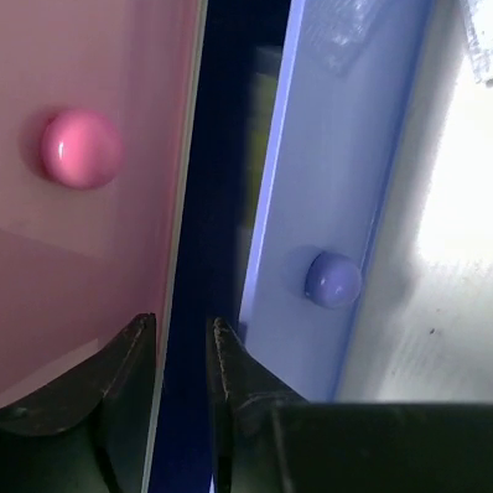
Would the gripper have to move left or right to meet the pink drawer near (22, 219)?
Left.
